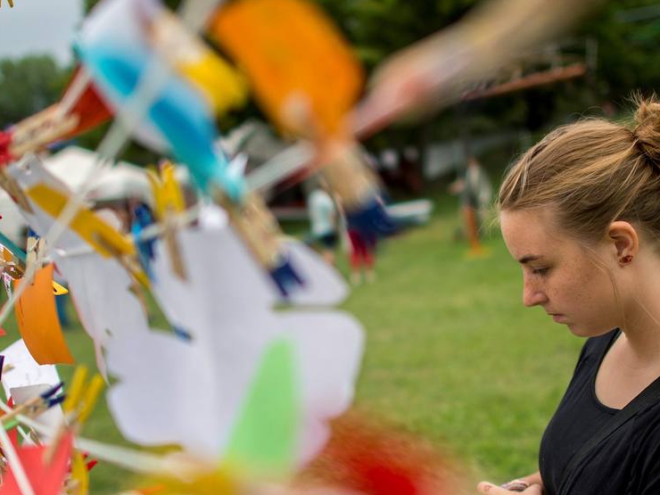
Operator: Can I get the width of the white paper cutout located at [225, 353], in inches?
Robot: 4.9 in
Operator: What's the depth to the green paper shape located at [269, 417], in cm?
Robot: 47.0 cm
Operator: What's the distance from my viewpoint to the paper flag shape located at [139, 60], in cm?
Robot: 46.0 cm
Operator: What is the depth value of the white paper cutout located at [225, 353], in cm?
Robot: 48.5 cm
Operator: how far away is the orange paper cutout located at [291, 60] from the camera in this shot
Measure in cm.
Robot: 43.9 cm
